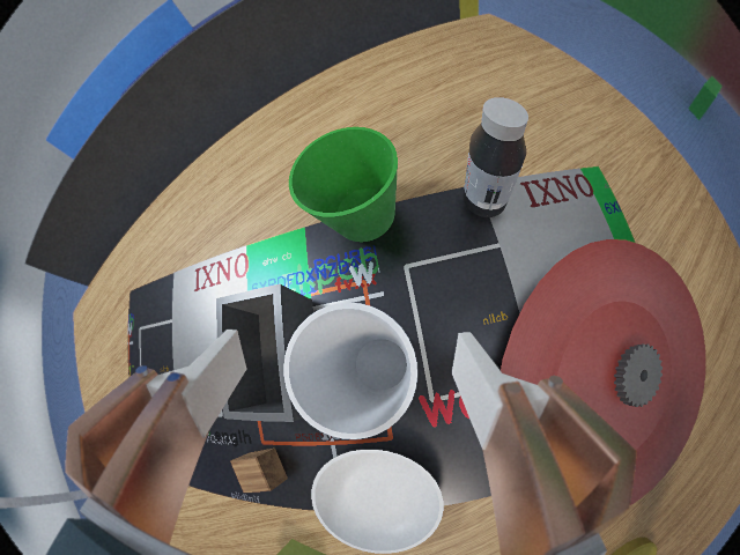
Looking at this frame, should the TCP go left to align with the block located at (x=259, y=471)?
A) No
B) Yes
B) Yes
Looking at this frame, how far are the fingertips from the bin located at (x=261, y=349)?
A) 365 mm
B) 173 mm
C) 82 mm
B) 173 mm
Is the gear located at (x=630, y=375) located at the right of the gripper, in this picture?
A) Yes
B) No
A) Yes
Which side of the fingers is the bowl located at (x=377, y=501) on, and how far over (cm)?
right 1.6 cm
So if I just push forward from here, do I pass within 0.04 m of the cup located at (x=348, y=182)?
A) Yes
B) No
B) No
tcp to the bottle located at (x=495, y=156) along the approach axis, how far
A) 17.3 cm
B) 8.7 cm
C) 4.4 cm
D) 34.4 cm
B) 8.7 cm
